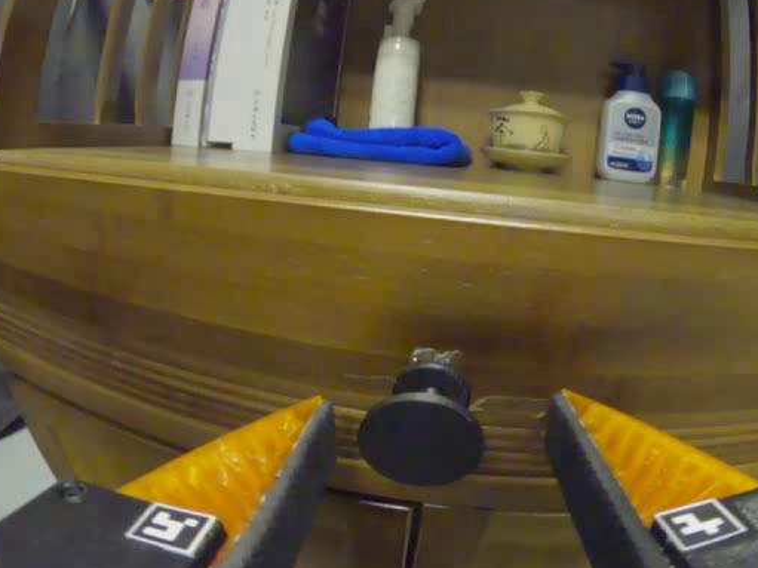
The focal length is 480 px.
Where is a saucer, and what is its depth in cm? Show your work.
Position in the image: (525, 160)
Opposite edges: (487, 155), (564, 164)
Size in pixels = sqrt((564 - 487)^2 + (164 - 155)^2) = 78 px
Real size: about 7.1 cm
Depth = focal length * real size / size in pixels = 480 * 7.1 / 78 = 43.7 cm
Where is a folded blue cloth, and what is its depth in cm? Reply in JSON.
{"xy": [380, 144], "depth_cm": 36.3}
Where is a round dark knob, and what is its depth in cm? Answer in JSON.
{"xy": [422, 432], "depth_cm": 11.5}
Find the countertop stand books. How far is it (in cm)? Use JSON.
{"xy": [267, 22], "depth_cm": 33.4}
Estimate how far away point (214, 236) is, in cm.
16.0
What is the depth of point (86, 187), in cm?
16.3
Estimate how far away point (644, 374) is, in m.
0.15
